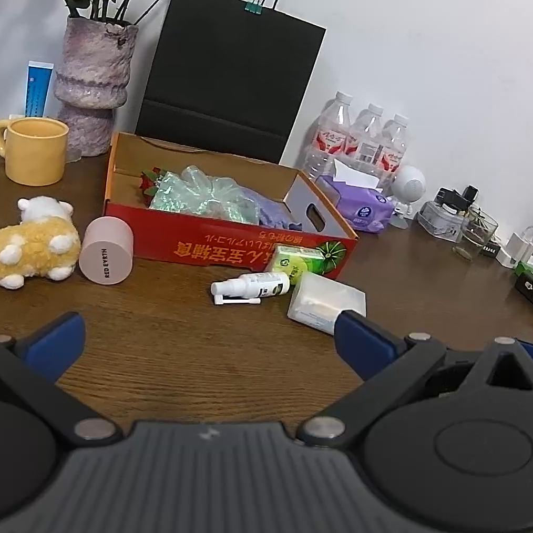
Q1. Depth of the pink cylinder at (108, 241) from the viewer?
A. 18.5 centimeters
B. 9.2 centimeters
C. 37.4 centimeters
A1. C.

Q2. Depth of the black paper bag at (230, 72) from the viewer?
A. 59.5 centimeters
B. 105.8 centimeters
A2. A.

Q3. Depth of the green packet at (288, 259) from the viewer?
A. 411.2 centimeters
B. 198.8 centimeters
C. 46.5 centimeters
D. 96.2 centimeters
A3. C.

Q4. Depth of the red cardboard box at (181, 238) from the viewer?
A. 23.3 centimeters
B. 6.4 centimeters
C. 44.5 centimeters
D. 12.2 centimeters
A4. C.

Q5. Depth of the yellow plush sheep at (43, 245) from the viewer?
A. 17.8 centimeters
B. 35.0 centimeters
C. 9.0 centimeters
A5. B.

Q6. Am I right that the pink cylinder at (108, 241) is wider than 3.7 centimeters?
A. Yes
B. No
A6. A.

